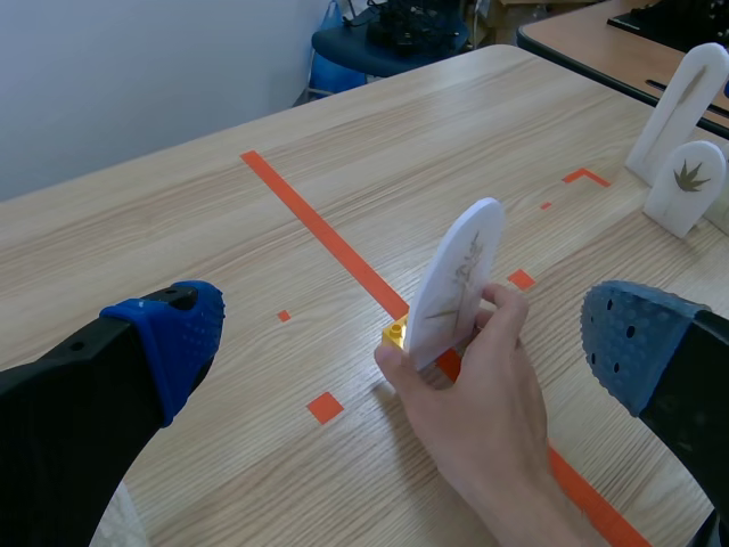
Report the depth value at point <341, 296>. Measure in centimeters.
39.4 cm
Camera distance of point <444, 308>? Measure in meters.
0.306 m
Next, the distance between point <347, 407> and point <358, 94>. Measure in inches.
18.9 in
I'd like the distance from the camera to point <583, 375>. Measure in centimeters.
35.2 cm
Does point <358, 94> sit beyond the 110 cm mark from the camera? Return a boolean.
False
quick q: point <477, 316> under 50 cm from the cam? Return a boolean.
True
